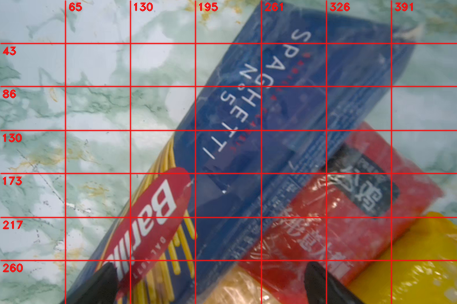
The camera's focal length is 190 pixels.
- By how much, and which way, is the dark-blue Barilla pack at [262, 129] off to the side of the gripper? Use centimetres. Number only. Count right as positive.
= 2.4
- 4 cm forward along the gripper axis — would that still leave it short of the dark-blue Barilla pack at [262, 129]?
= no
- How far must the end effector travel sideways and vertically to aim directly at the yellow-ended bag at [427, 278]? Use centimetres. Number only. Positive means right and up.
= (11.1, -0.7)
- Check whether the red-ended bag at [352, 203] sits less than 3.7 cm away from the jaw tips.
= no
